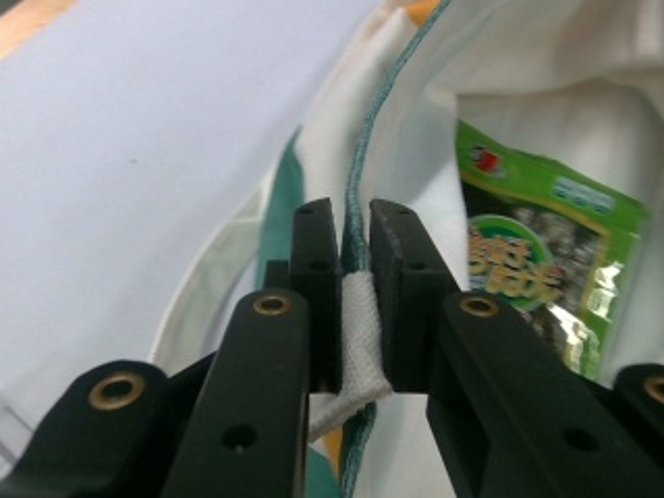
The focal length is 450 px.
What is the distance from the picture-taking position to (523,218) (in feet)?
0.742

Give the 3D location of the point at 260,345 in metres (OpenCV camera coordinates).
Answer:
(-0.011, 0.014, 0.067)

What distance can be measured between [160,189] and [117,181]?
0.027 m

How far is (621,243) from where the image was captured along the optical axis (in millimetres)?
220

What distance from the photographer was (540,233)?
0.224 m

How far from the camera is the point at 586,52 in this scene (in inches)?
9.28

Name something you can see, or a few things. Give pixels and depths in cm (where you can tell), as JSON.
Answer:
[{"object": "packet", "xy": [546, 262], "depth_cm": 21.8}, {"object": "green-stitched hem", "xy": [355, 206]}]

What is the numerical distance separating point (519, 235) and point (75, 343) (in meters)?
0.225

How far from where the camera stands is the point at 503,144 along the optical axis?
0.242 metres

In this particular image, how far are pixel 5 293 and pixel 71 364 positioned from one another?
0.182 ft

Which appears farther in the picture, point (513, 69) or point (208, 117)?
point (208, 117)

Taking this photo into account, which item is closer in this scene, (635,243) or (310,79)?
(635,243)

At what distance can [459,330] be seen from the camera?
71 mm

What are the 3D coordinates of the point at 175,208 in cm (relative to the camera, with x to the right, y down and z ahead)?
(-8.7, -2.3, 24.8)

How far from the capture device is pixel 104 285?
23.0cm

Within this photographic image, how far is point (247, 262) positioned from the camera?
0.772 ft

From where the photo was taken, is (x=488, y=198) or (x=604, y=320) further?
(x=488, y=198)

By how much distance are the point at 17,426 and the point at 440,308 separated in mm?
218
